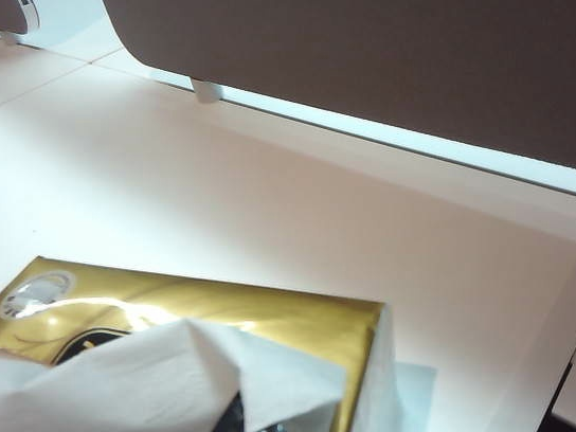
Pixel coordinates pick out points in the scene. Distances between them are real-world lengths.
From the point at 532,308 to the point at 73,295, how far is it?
0.178 m

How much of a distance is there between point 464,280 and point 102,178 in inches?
9.85

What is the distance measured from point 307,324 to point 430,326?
3.28 inches

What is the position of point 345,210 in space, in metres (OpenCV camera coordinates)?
(0.033, -0.003, 0.271)

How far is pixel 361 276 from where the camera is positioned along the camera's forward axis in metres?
0.230

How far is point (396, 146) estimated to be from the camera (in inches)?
12.36

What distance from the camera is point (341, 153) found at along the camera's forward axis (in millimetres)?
317

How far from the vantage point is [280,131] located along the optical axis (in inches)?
13.94

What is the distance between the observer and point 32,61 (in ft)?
1.907

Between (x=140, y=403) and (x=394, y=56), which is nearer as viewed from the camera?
(x=140, y=403)

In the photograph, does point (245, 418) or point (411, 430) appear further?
point (411, 430)

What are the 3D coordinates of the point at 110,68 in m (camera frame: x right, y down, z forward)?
(-0.189, -0.157, 0.519)

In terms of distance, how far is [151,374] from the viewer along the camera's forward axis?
0.128 m

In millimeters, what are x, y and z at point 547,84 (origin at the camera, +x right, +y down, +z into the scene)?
(117, -59, 214)

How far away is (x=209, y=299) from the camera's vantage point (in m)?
0.154

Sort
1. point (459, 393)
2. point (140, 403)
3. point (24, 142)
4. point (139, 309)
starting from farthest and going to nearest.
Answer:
point (24, 142)
point (459, 393)
point (139, 309)
point (140, 403)

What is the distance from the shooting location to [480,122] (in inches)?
9.77

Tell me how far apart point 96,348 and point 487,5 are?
0.206 m

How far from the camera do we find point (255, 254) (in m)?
0.255

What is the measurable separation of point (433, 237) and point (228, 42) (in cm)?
20.3

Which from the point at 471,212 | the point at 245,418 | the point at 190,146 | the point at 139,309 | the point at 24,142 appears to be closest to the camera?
the point at 245,418

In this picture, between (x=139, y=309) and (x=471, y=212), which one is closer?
(x=139, y=309)

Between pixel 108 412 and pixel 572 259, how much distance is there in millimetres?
200
